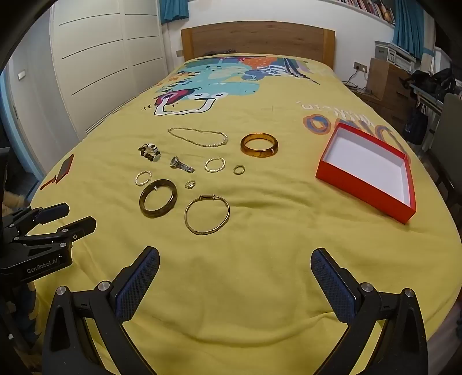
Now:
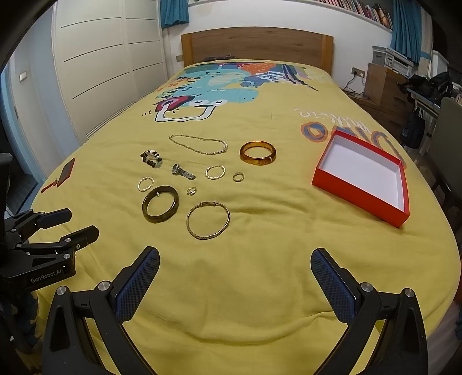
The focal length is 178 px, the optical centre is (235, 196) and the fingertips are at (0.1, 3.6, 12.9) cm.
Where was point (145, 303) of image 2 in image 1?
[143, 303]
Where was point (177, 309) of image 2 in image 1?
[172, 310]
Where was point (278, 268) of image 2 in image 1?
[281, 267]
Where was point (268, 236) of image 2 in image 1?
[271, 231]
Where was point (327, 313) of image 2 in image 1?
[331, 313]
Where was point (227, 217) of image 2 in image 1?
[227, 211]
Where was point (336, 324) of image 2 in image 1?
[339, 325]
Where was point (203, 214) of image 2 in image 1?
[201, 208]
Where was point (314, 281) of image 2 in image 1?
[315, 281]
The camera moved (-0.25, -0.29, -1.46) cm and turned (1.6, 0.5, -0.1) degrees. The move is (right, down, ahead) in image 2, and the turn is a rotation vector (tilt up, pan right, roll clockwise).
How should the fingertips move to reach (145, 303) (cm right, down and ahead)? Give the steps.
In image 1: (143, 303)
Lens distortion: too large to triangulate
Depth ≈ 17.8 cm
Right of the camera ≈ -11.5 cm
Down from the camera ≈ 13.8 cm
From the fingertips = (right, down, depth) − fingertips = (-11.5, 13.8, 17.8) − (0.1, 3.6, 12.9) = (-11.6, 10.2, 4.9) cm
Would the fingertips close on that exact spot? no
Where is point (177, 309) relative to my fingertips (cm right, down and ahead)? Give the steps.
In image 1: (172, 310)
Lens distortion: too large to triangulate
Depth ≈ 17.5 cm
Right of the camera ≈ -7.0 cm
Down from the camera ≈ 13.7 cm
From the fingertips = (right, down, depth) − fingertips = (-7.0, 13.7, 17.5) − (0.1, 3.6, 12.9) = (-7.1, 10.1, 4.6) cm
Would the fingertips close on that exact spot? no
